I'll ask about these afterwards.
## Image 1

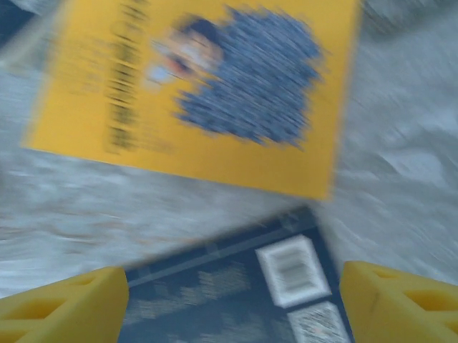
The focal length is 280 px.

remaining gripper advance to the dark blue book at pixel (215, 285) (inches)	2.2
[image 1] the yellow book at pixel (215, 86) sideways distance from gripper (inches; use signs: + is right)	-0.4
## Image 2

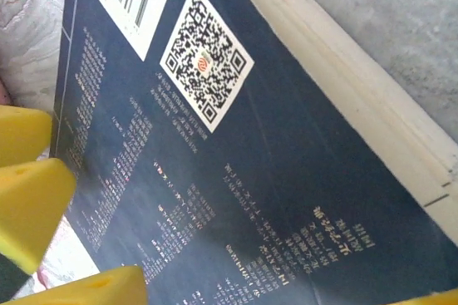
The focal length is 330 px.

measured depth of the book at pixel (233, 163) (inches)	3.2
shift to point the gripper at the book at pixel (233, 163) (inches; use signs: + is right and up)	[-0.2, 1.4]
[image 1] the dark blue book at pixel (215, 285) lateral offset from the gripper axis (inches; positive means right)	-0.4
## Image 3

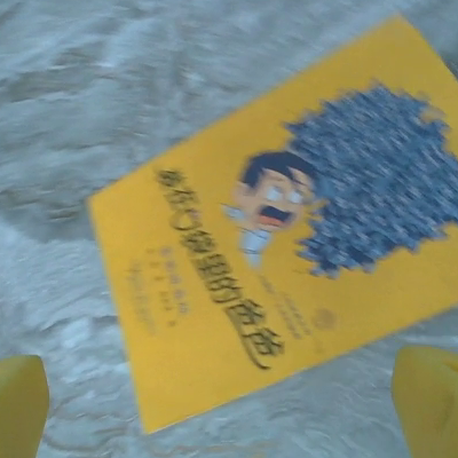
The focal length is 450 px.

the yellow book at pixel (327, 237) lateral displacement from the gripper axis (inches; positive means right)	2.2
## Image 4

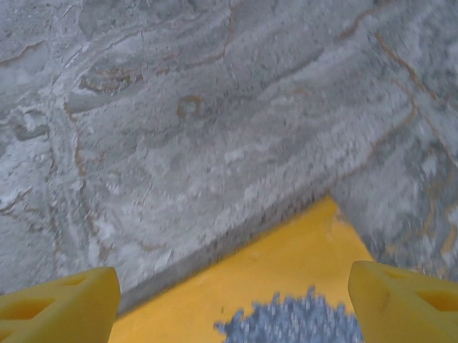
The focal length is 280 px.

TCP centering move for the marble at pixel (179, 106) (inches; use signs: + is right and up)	[-1.1, 1.5]
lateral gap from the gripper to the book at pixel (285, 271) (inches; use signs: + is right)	1.0
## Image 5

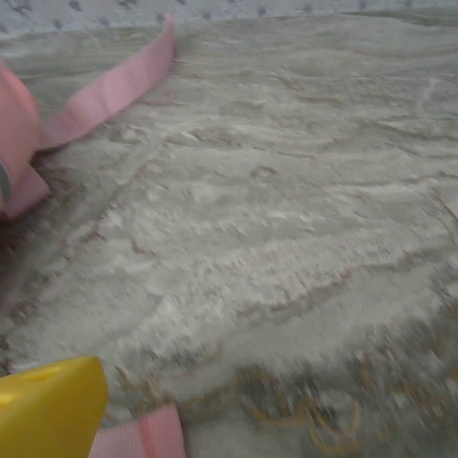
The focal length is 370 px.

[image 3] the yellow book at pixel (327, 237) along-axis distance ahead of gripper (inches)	4.7
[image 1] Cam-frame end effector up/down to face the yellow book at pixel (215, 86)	up
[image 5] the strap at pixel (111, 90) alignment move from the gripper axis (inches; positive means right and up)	[-5.0, 1.9]
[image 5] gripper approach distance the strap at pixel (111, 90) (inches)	8.5
